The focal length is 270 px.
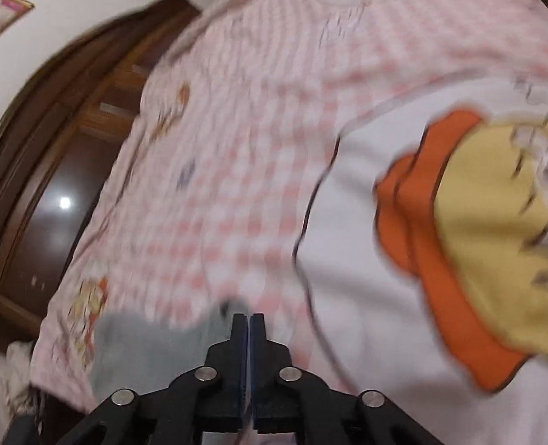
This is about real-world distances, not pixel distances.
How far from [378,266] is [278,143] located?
0.183 metres

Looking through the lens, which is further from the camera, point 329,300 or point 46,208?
point 46,208

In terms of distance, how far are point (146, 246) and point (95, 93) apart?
2.918ft

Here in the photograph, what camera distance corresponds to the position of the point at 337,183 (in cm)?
20.1

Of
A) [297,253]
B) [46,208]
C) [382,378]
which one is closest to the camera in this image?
[382,378]

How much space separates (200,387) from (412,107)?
0.752 ft

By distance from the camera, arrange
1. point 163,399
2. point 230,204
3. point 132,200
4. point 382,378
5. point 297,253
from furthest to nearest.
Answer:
point 132,200, point 230,204, point 297,253, point 382,378, point 163,399

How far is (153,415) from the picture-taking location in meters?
0.056

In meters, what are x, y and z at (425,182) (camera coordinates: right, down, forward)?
(0.095, -0.027, 0.146)

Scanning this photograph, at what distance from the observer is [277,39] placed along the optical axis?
46.1 cm

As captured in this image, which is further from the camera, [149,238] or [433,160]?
[149,238]

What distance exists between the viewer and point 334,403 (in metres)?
0.063

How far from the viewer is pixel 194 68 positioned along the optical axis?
2.283ft

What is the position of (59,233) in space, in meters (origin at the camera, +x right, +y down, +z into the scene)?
(-0.659, 0.013, 0.625)

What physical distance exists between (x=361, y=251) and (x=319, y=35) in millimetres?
397

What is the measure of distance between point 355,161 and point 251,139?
0.544 feet

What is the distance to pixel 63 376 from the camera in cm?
38.5

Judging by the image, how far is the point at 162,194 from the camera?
0.439 meters

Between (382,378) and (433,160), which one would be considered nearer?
(382,378)

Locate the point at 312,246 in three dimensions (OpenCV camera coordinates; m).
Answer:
(0.027, 0.016, 0.185)

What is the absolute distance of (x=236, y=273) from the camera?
215 mm

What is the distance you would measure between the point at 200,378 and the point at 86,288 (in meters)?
0.612

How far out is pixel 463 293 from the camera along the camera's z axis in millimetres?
105
